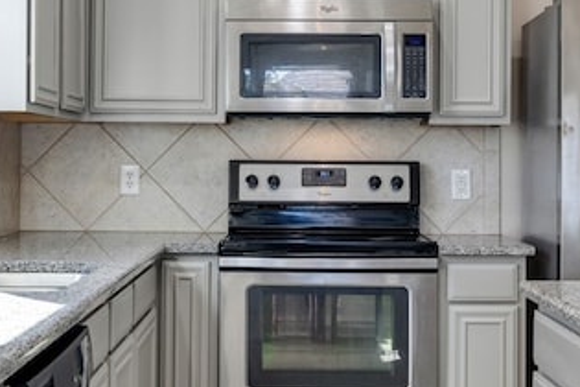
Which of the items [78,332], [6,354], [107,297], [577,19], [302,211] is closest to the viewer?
[6,354]

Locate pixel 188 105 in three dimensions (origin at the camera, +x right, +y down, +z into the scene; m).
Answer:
(-0.39, -0.34, 3.03)

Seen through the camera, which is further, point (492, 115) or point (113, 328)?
point (492, 115)

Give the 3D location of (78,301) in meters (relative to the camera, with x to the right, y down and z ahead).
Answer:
(-0.46, 0.23, 1.72)

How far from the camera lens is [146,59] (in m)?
3.03

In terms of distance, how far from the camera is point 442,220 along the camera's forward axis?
3.30 metres

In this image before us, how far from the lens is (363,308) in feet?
9.21

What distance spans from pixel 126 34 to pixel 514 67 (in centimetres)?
159

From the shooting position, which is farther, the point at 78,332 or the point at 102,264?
the point at 102,264

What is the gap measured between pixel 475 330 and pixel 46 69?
173 centimetres

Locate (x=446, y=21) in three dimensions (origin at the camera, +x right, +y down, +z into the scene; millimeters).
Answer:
(598, -657, 2965)

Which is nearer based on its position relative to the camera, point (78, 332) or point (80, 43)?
point (78, 332)

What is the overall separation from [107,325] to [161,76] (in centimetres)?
123

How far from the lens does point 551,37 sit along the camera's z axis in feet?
9.17

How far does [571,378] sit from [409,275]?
3.67ft

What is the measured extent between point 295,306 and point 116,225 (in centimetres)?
95

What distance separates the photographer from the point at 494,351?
9.24 feet

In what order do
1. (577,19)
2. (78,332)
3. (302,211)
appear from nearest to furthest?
1. (78,332)
2. (577,19)
3. (302,211)

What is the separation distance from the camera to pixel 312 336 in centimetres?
281

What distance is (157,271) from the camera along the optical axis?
2.84m

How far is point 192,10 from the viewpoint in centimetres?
302

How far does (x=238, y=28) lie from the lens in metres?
2.92

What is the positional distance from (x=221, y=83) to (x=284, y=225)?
24.6 inches
